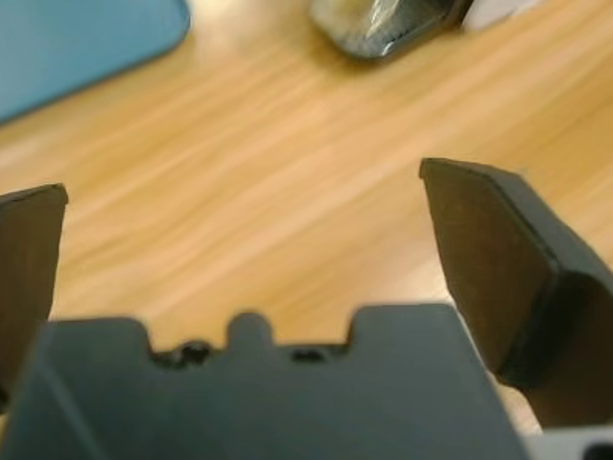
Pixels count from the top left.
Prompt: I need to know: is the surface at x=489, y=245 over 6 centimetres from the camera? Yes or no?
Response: yes

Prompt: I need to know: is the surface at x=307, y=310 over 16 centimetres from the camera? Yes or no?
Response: yes

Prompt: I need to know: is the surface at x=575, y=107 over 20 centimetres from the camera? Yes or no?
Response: yes

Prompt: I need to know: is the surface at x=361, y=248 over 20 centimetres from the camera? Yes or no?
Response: yes

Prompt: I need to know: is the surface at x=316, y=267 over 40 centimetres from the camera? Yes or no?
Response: no

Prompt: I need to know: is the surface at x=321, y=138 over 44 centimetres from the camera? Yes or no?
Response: no

